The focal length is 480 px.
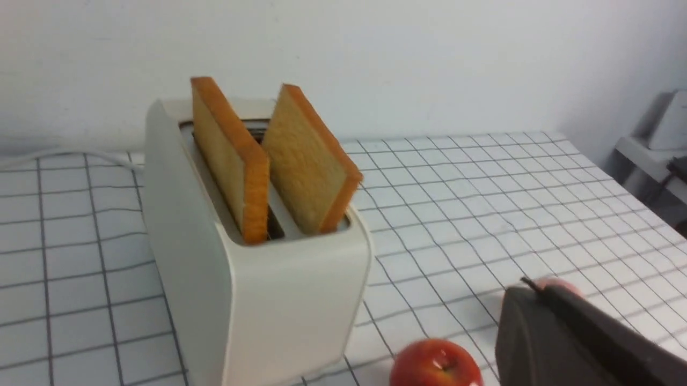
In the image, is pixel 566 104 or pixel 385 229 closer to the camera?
pixel 385 229

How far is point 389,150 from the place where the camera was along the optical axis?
2.534ft

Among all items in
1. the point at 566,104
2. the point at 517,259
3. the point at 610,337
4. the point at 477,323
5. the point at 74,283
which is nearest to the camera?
the point at 610,337

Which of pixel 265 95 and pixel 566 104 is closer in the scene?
pixel 265 95

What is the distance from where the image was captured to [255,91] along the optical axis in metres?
0.644

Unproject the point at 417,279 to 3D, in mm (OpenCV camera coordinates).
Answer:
(82, 93, 561)

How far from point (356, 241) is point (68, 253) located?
0.300 metres

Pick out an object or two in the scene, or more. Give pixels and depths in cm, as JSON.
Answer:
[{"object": "slices", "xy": [231, 161], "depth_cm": 31.0}]

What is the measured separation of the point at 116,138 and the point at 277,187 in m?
0.330

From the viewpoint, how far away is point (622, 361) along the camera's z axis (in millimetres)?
86

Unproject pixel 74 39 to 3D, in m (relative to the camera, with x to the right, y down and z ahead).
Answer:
(-0.291, -0.170, 0.519)

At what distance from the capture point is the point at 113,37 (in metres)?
0.533

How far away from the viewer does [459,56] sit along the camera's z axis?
2.427 feet

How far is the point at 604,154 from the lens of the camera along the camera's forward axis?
3.671 feet

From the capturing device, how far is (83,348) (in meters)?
0.397

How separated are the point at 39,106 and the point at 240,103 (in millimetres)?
266

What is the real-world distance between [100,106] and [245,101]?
0.750 ft

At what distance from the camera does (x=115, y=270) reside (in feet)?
1.531
